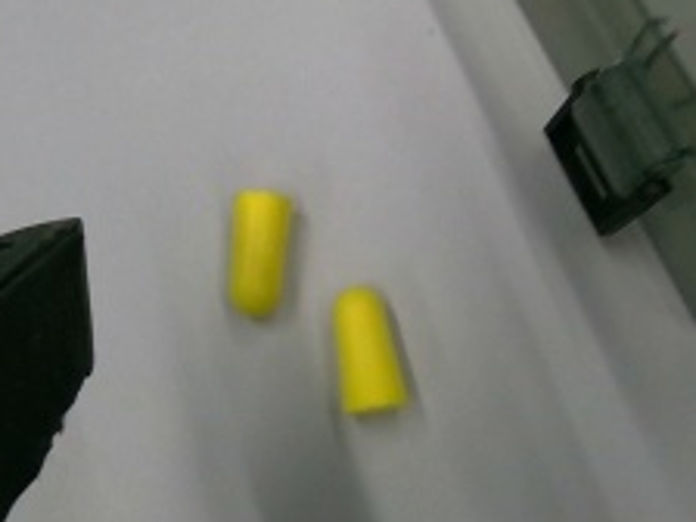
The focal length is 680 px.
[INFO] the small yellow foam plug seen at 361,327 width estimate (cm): 1
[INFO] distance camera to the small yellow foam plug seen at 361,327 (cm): 13
